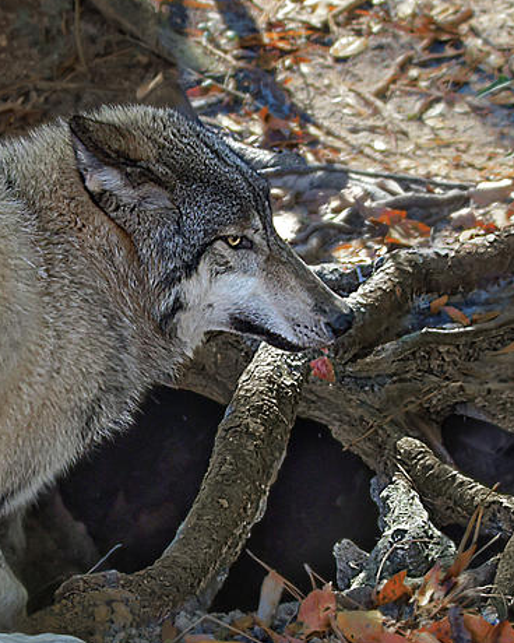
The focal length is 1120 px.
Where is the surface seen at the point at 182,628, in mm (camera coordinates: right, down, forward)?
(-284, 1161, 4285)

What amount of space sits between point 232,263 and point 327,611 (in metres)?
1.39

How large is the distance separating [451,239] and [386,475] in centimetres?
147

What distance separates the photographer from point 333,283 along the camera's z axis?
544 centimetres

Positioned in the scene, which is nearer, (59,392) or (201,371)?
(59,392)

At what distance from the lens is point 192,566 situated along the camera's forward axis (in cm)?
444

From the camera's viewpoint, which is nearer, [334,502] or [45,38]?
[334,502]

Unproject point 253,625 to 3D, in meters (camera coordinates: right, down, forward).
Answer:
(-0.01, 1.17, 4.38)

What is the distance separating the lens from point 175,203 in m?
4.24

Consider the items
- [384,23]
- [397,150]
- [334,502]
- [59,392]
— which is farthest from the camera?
[384,23]

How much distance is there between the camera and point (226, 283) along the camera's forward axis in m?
4.42

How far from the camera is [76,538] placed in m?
5.38

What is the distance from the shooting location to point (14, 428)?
4.15 m

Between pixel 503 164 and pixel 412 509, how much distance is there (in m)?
2.52

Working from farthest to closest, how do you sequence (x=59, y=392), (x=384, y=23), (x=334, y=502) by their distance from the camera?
(x=384, y=23), (x=334, y=502), (x=59, y=392)

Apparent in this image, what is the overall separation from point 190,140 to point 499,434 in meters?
2.17

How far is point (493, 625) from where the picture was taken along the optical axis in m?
4.16

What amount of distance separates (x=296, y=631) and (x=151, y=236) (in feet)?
5.25

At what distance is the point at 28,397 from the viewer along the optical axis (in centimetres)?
414

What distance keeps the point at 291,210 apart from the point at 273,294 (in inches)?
68.7

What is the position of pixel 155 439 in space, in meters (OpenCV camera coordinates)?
(-0.51, 0.59, 5.62)

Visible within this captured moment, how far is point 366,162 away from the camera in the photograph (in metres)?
6.52

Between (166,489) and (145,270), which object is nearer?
(145,270)
